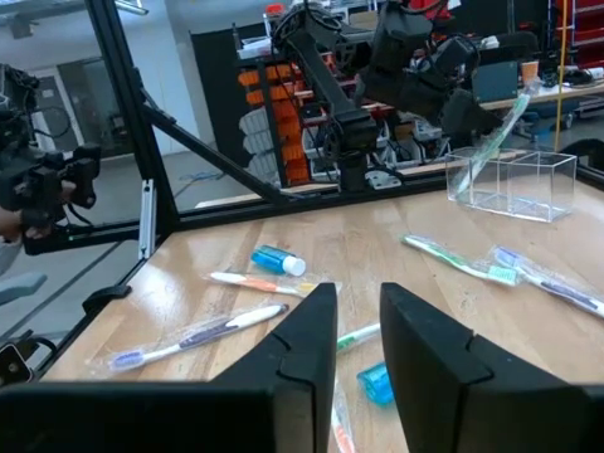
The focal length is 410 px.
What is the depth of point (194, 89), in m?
4.80
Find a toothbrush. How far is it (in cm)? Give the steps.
Position in the image: (132, 359)
Edges: (109, 367), (287, 308)
Apparent size = sqrt((287 - 109)^2 + (367 - 308)^2) = 188 px
Physical size ≈ 18.4 cm
Distance = focal length * physical size / apparent size = 410 * 18.4 / 188 = 40.1 cm
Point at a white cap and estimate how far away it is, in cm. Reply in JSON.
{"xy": [295, 266], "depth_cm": 51.7}
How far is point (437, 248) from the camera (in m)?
0.52
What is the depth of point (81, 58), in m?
4.44
